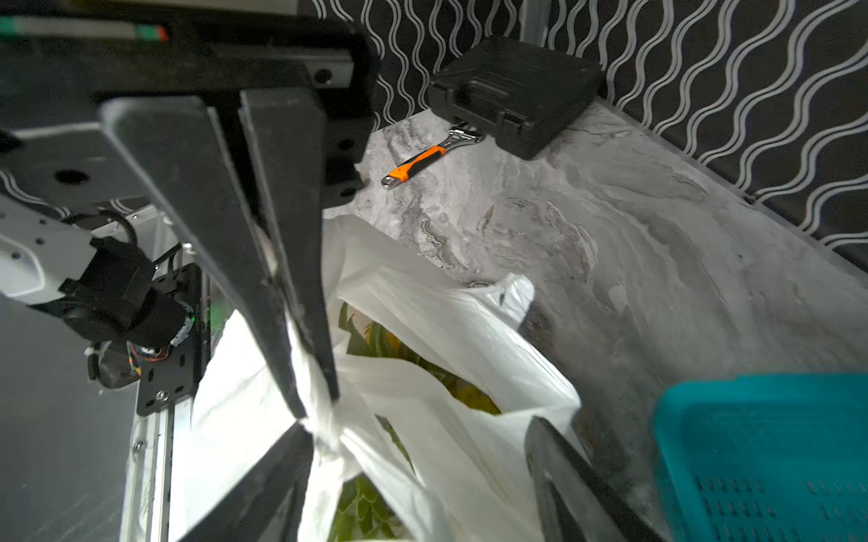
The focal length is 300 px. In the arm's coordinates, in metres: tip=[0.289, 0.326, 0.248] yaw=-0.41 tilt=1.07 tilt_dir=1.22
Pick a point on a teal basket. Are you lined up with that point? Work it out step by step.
Teal basket: at (764, 441)
Spot straight below the gripper: (450, 475)
Gap right in the picture ≈ 0.258 m
Gap up in the picture ≈ 0.021 m
Picture right, in the arm's axes = (cos(yaw), sin(yaw)) = (cos(-0.41), sin(-0.41)) = (0.917, -0.399)
Picture up, in the arm's axes = (-sin(yaw), cos(yaw)) = (0.399, 0.917)
Move = gap right * picture right + gap up * picture up = 0.258 * (0.917, -0.399) + 0.021 * (0.399, 0.917) = (0.245, -0.084) m
Goal = tip + move = (0.289, 0.326) + (0.245, -0.084) = (0.534, 0.242) m
Distance to move = sqrt(0.245^2 + (-0.084)^2) = 0.259 m
Lined up (within 0.02 m)? 0.259 >= 0.02, so no
